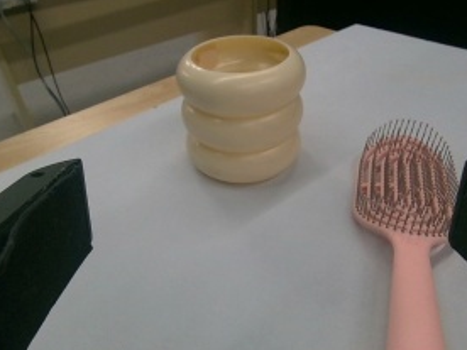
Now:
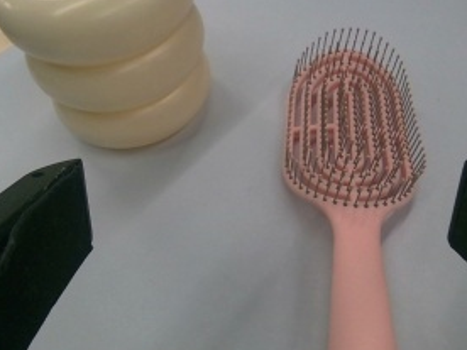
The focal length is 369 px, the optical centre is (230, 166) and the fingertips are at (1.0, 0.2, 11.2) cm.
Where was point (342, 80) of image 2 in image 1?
[401, 155]
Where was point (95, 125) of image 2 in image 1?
[217, 161]
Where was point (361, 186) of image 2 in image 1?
[414, 223]
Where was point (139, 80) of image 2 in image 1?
[257, 133]
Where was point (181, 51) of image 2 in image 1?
[287, 121]
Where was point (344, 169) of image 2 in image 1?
[401, 211]
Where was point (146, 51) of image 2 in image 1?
[265, 115]
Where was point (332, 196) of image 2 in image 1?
[392, 226]
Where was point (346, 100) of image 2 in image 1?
[403, 169]
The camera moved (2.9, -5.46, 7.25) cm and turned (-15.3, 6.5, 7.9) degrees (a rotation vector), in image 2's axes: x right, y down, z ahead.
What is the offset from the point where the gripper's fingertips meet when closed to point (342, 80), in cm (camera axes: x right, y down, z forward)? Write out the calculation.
Match in image 1: (401, 155)
Lens distortion: small
With the camera's turn undone = (401, 155) rotated by (15.3, -6.5, -7.9) degrees = (350, 35)
Shift in y = 35 − 80 = -45 px
Pixels from centre = 35 − 166 = -131 px
Depth = (focal length × move down − pixels from centre × move ahead) ÷ shift = (369 × (-5.46) − (-131) × 7.25) ÷ (-45) = (-2014.74 − (-949.75)) ÷ (-45) = -1064.99 ÷ (-45) = 23.7 cm
Right of the camera = (x − centre x) × depth ÷ focal length = (342 − 230) × 23.7 ÷ 369 = 7.2 cm
Down from the camera = (y − centre y) × depth ÷ focal length = (80 − 166) × 23.7 ÷ 369 = -5.5 cm
Offset = (right, down, depth) − fingertips = (7.2, -5.5, 23.7) − (1.0, 0.2, 11.2) = (6.2, -5.7, 12.5) cm
Between the fingers? no
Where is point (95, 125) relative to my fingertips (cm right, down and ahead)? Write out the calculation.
Match in image 1: (217, 161)
Lens distortion: small
With the camera's turn undone = (217, 161) rotated by (15.3, -6.5, -7.9) degrees = (166, 64)
Shift in x = 166 − 95 = 71 px
Pixels from centre = 166 − 230 = -64 px
Depth = (focal length × move right − pixels from centre × move ahead) ÷ shift = (369 × 2.9 − (-64) × 7.25) ÷ 71 = (1070.1 − (-464)) ÷ 71 = 1534.1 ÷ 71 = 21.6 cm
Right of the camera = (x − centre x) × depth ÷ focal length = (95 − 230) × 21.6 ÷ 369 = -7.9 cm
Down from the camera = (y − centre y) × depth ÷ focal length = (125 − 166) × 21.6 ÷ 369 = -2.4 cm
Offset = (right, down, depth) − fingertips = (-7.9, -2.4, 21.6) − (1.0, 0.2, 11.2) = (-8.9, -2.6, 10.4) cm
Between the fingers? no
